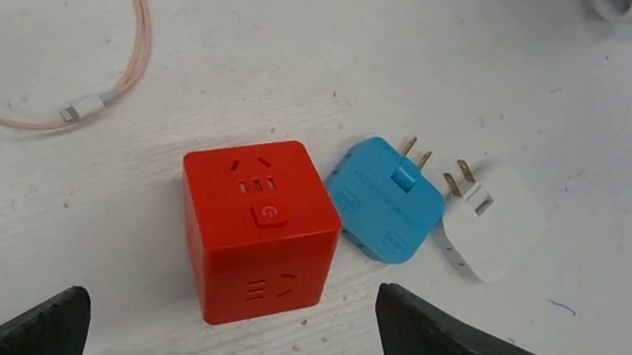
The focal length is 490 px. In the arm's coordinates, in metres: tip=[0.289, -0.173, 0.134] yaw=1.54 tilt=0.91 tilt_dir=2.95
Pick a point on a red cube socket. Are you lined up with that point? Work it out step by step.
Red cube socket: pixel (260, 231)
Going straight down, the gripper lands at: (212, 278)
Error right in the image: about 0.018 m
Error up in the image: about 0.020 m
Image right, in the arm's axes = (cos(yaw), sin(yaw)) = (cos(1.54), sin(1.54)) = (0.031, 1.000)
Image up, in the arm's axes = (-sin(yaw), cos(yaw)) = (-1.000, 0.031)
Move = error right * image right + error up * image up = 0.018 * (0.031, 1.000) + 0.020 * (-1.000, 0.031) = (-0.019, 0.019) m
New position = tip + move = (0.289, -0.173) + (-0.019, 0.019) = (0.270, -0.154) m
Distance to move = sqrt((-0.019)^2 + 0.019^2) = 0.027 m
Lined up (within 0.02 m)? 0.027 >= 0.02, so no
